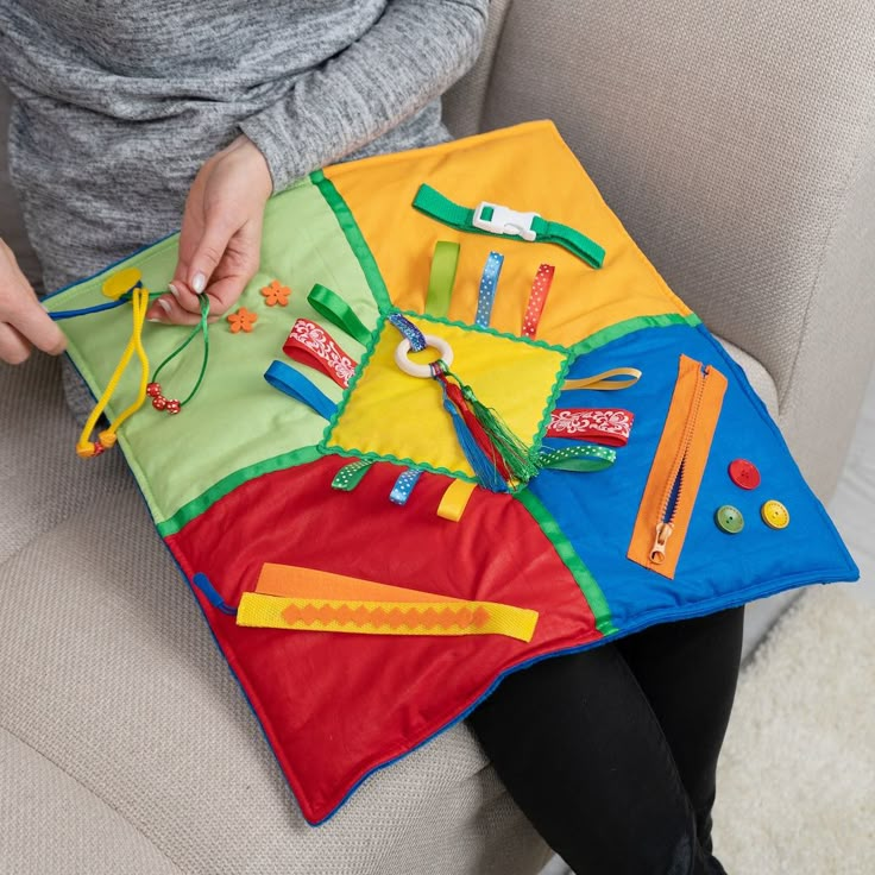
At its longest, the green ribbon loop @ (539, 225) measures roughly seven inches.
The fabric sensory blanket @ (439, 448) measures eighteen inches across.
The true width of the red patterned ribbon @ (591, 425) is one inch.
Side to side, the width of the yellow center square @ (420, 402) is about five inches.
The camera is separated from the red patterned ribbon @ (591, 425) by forty-five inches.
